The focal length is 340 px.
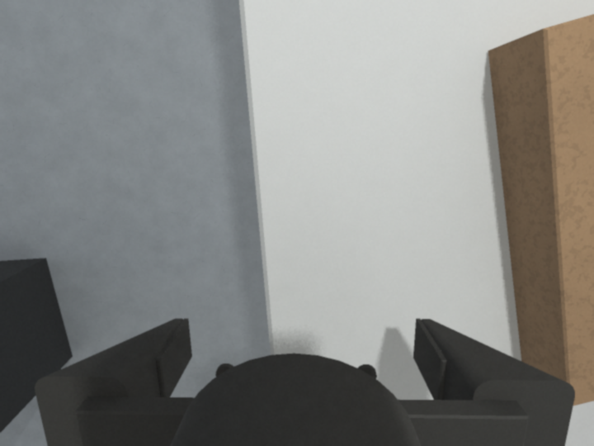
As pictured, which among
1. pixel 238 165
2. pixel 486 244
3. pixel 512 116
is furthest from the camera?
pixel 238 165

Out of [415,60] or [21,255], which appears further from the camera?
[21,255]

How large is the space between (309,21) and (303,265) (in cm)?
10.0

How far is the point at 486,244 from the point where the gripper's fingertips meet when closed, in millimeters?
95

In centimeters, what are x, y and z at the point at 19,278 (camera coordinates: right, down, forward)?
(-74.1, 14.9, 89.5)

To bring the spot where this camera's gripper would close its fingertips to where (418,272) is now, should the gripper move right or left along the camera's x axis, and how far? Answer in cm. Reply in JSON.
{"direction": "right", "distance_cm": 5.5}

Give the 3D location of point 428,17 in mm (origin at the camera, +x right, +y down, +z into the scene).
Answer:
(51, -79, 129)

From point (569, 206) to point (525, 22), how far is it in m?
0.074

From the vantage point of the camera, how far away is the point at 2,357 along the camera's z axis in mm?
830

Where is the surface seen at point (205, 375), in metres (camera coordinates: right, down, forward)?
(-0.307, 0.513, 1.129)

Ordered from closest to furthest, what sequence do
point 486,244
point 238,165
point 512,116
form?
point 512,116 → point 486,244 → point 238,165

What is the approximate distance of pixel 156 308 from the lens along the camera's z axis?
1058mm

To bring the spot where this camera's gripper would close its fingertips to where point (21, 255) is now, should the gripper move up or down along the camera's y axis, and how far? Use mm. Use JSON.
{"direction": "down", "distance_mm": 52}

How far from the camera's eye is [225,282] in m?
1.045

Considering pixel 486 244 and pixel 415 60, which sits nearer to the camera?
pixel 415 60

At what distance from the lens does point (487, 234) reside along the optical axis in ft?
0.501

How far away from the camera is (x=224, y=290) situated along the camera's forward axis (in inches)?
41.38

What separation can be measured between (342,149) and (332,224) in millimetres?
32

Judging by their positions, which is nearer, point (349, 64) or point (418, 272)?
point (349, 64)

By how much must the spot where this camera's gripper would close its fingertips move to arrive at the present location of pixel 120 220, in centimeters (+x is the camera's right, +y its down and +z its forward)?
(-51.7, -5.1, 84.9)

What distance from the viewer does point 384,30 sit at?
12.9 cm

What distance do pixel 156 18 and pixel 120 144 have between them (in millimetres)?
338

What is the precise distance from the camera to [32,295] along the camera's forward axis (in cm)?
93.7

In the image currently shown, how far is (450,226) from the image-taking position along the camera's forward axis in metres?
0.151

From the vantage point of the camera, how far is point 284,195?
14.5 cm

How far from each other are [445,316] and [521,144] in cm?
8.4

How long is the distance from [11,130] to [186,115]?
0.473 m
